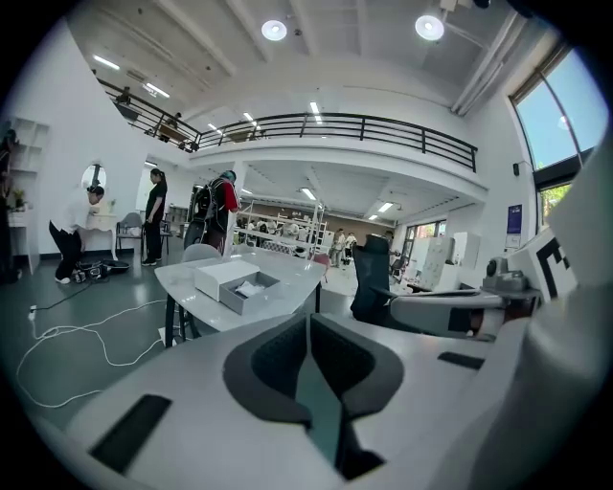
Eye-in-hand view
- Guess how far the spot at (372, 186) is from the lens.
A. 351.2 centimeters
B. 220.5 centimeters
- A
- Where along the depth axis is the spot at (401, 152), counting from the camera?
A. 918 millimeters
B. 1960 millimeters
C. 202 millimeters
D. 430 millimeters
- B
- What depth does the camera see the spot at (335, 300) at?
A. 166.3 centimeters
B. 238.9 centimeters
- B
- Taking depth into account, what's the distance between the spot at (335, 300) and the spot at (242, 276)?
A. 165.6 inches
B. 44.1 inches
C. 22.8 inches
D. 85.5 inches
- D
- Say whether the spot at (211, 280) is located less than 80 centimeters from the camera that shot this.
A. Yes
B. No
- A
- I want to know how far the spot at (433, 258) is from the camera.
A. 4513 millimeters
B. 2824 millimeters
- B
